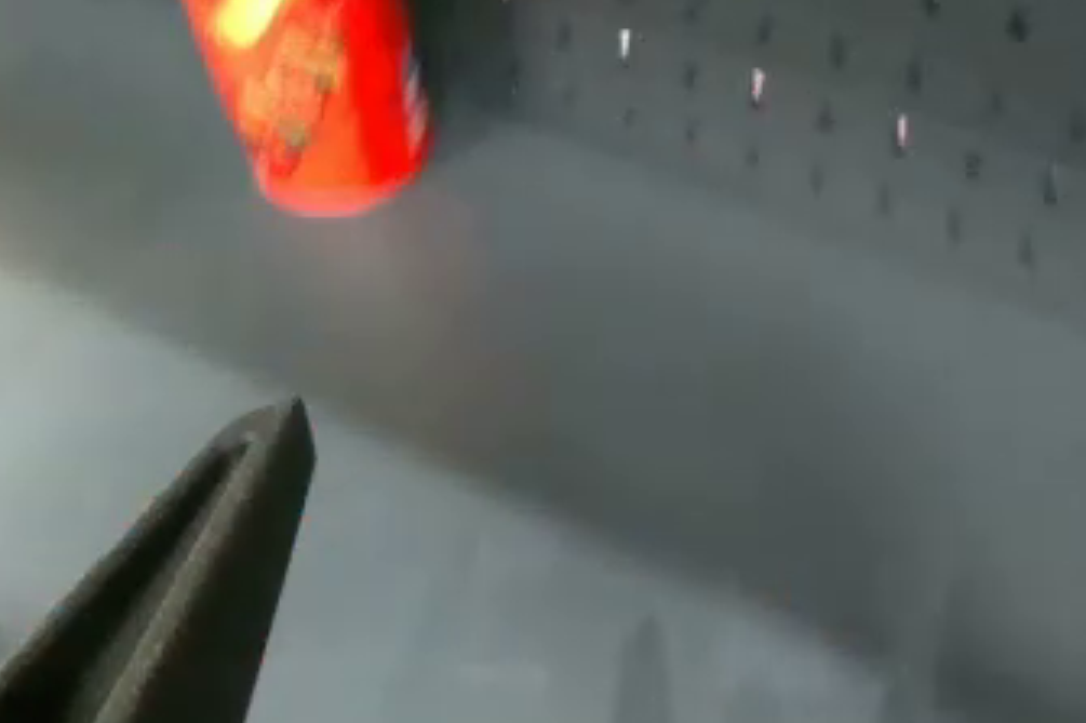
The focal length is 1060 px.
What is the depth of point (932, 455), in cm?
33.2
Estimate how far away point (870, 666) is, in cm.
29.5
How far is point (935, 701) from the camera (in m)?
0.289
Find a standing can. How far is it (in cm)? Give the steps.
Pixel: (293, 47)
Endpoints: (207, 59), (406, 15)
Size in the image = sqrt((406 - 207)^2 + (59 - 15)^2) = 204 px
Real size: about 6.7 cm
Distance = focal length * real size / size in the image = 1060 * 6.7 / 204 = 34.8 cm
